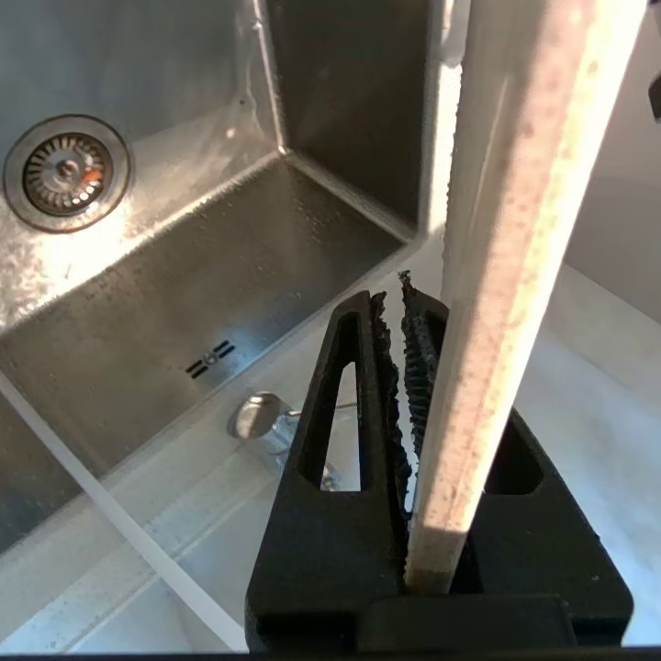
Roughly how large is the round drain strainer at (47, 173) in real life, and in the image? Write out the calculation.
Actual size ≈ 11.6 cm
Edges: (4, 173), (128, 173)
Size in pixels = 128 − 4 = 124 px
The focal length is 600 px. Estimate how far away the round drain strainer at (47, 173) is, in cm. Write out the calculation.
Depth = focal length × actual size / size in pixels = 600 × 11.6 / 124 = 56.1 cm
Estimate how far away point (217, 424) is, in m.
0.563
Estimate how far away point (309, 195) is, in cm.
67.4
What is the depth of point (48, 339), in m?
0.564
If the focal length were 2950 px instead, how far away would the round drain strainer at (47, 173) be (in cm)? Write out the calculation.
Depth = focal length × actual size / size in pixels = 2950 × 11.6 / 124 = 276.0 cm
